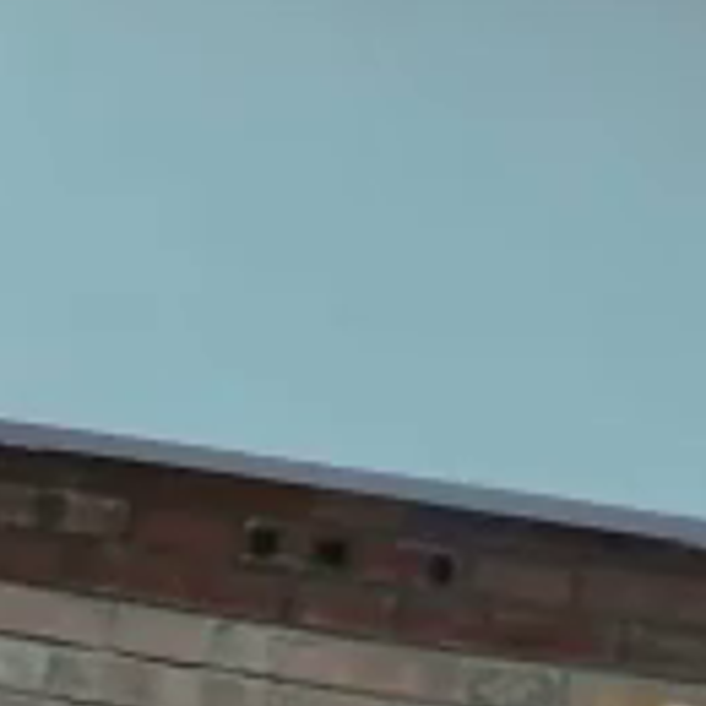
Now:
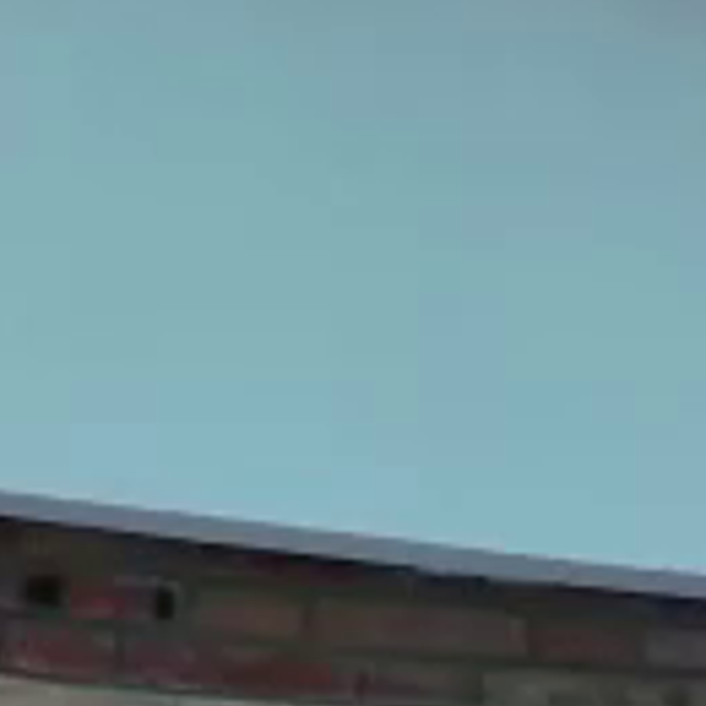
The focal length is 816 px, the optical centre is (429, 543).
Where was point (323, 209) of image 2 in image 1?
[595, 195]
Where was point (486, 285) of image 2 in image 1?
out of view
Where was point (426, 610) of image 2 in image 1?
[688, 583]
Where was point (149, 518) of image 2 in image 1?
[442, 489]
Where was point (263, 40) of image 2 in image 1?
[525, 31]
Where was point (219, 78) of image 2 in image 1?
[487, 70]
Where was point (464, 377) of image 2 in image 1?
out of view
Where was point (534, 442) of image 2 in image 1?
out of view
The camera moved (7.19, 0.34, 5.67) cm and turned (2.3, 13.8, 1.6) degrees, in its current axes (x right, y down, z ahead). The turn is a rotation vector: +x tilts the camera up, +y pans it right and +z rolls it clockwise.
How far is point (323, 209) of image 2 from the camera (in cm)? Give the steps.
Same point in image 1: (595, 195)
Lens distortion: too large to triangulate
Depth by eye ≈ 80.6 cm
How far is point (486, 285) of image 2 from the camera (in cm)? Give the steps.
Same point in image 1: out of view, so can't triangulate
Depth by eye ≈ 83.4 cm
